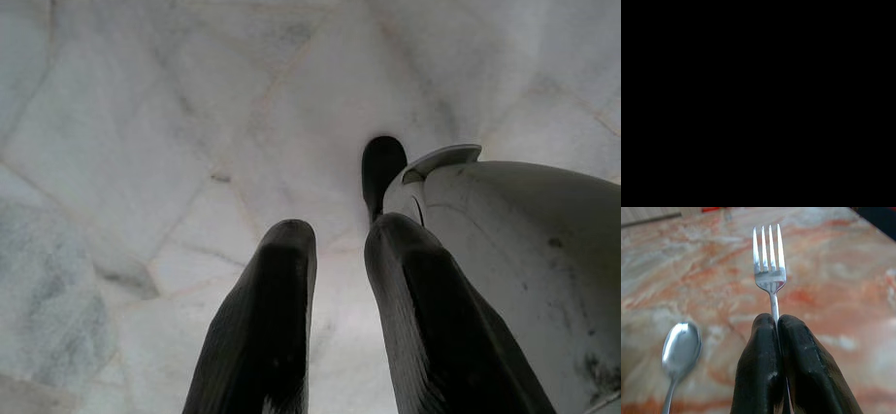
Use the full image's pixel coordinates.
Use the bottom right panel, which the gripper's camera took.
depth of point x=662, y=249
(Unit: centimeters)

42.2 centimeters.

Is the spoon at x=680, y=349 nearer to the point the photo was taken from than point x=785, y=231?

Yes.

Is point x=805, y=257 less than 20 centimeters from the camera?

No.

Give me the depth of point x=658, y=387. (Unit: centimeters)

15.2 centimeters.

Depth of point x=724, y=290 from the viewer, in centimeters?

24.9 centimeters.

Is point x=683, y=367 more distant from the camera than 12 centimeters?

Yes.

